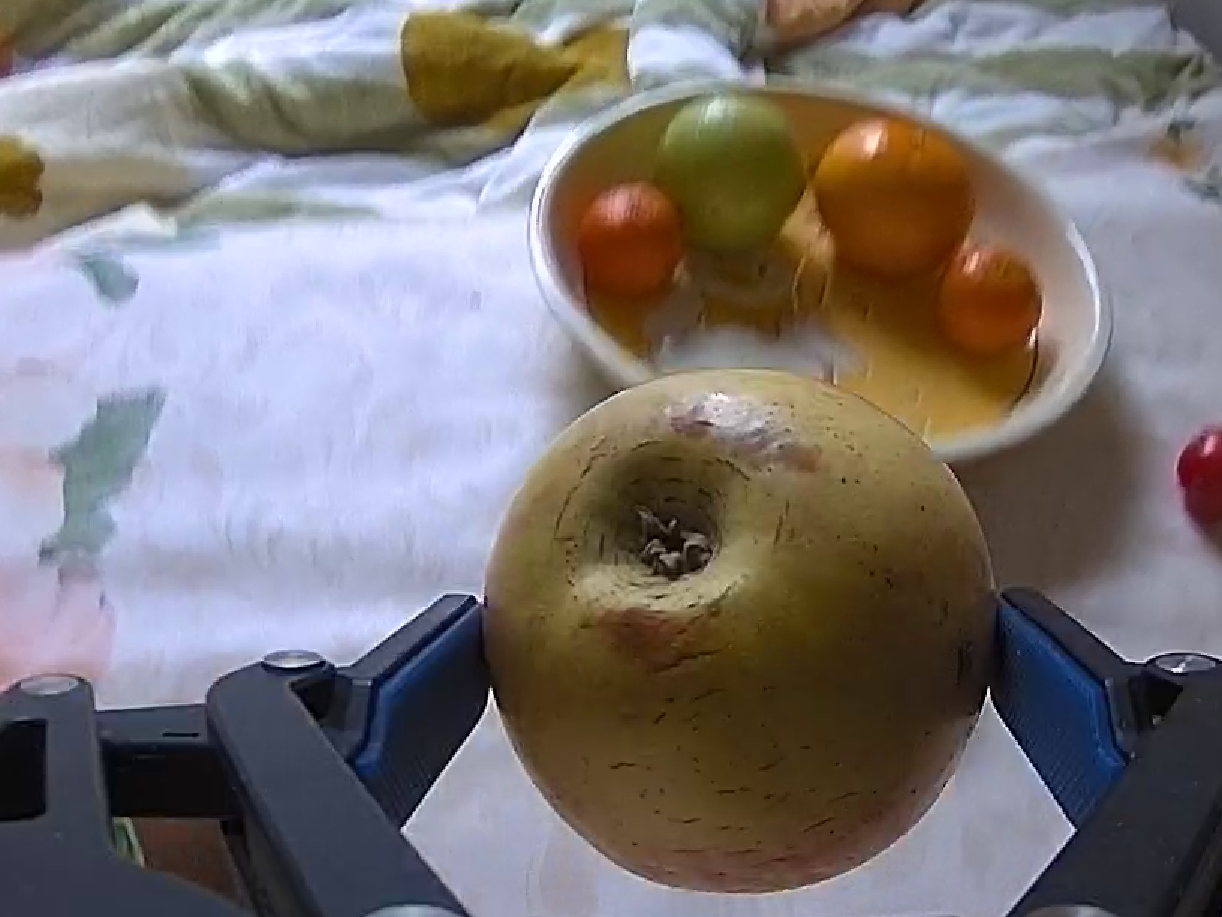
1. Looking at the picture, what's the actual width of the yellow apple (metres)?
Something like 0.059 m.
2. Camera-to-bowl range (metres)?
Roughly 0.392 m from the viewpoint.
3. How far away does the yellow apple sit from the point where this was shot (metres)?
It's roughly 0.113 m from the lens.
